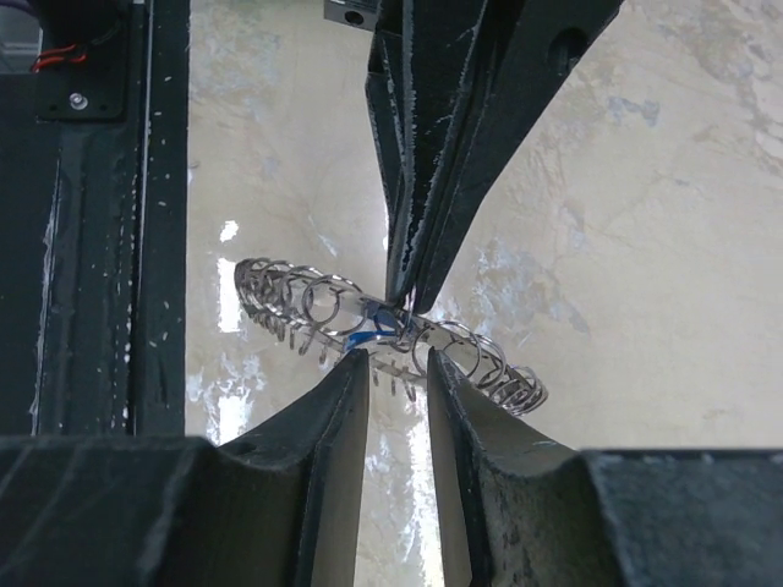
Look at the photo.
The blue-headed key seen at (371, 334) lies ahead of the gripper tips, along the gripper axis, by 1.2 centimetres.
